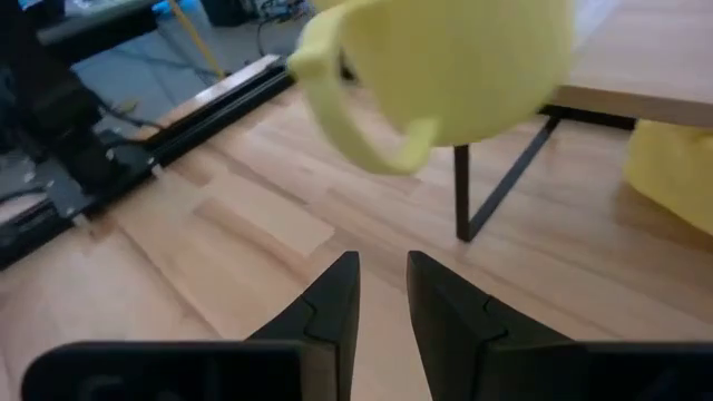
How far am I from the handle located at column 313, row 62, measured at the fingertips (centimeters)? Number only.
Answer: 6.2
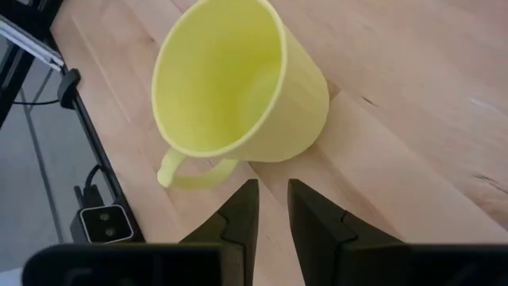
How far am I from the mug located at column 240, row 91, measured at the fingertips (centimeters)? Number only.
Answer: 10.4
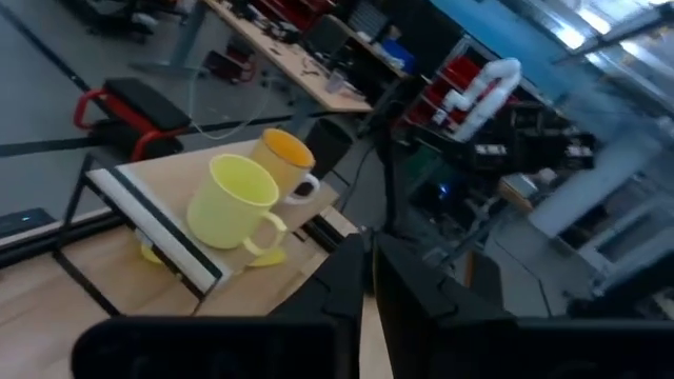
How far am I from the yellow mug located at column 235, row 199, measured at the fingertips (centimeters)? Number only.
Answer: 28.6
